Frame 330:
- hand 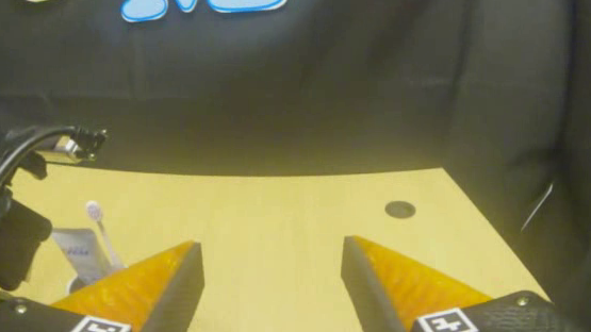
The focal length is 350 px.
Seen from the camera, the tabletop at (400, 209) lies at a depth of fifty-seven centimetres.
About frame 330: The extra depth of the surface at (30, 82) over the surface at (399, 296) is fifty-five centimetres.
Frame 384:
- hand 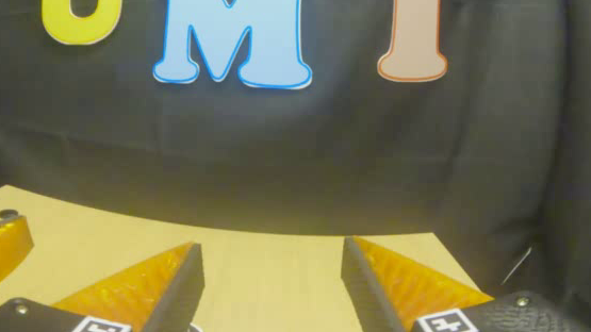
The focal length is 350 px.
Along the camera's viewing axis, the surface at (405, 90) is sixty-three centimetres out.
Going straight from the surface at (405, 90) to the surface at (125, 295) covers sixty-three centimetres.
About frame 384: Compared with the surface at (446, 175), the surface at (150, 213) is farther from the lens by thirteen centimetres.
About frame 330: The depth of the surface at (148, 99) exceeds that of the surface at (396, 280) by fifty-four centimetres.
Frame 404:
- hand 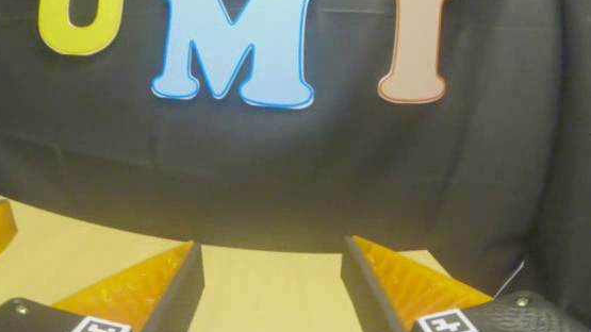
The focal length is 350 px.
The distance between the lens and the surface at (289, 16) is sixty centimetres.
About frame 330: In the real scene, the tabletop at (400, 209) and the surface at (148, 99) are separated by fifty-five centimetres, point to point.
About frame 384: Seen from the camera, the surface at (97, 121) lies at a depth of seventy-four centimetres.
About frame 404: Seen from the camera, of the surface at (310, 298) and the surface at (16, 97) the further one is the surface at (16, 97).
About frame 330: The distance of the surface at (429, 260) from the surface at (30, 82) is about ninety-six centimetres.
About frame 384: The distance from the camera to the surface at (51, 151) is seventy-eight centimetres.
